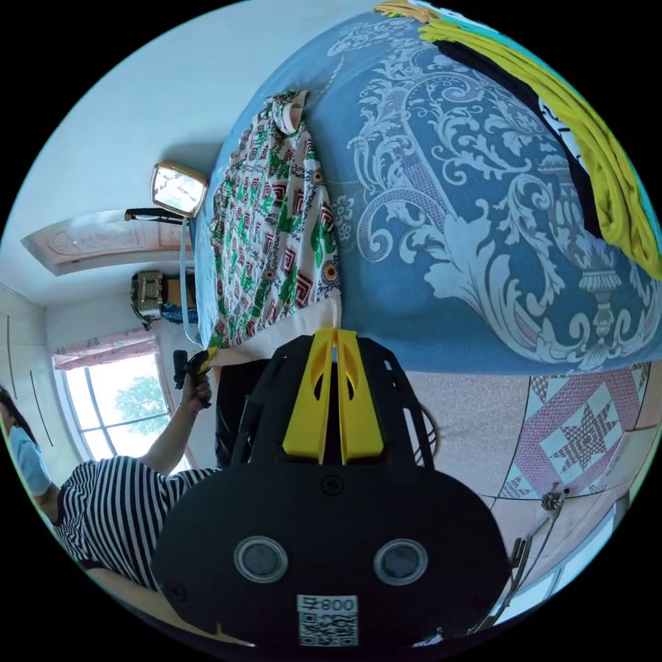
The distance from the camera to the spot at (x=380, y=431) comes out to 65mm.
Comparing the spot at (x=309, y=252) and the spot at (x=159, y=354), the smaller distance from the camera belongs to the spot at (x=309, y=252).
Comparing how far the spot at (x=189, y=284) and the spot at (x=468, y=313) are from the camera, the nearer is the spot at (x=468, y=313).
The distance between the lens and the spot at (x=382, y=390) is 80mm.
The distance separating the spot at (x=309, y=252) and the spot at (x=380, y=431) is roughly 225mm.
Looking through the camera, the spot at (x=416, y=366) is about 180mm away.
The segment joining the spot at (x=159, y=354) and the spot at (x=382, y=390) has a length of 3876mm.
